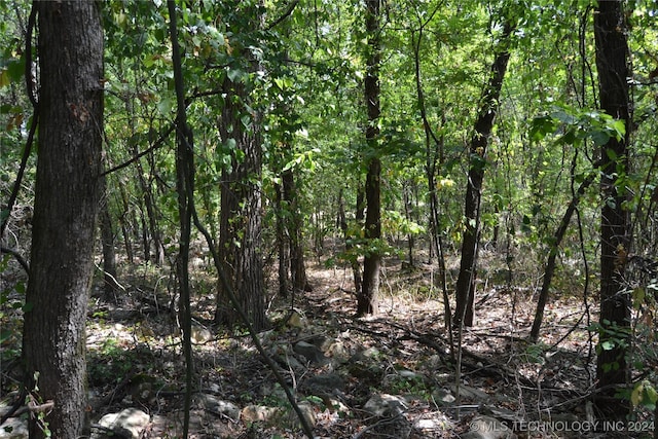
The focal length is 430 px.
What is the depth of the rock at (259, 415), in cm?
383.2
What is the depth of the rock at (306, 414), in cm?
393.2
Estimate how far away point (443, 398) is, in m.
4.812
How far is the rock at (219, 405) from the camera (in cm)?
385.4
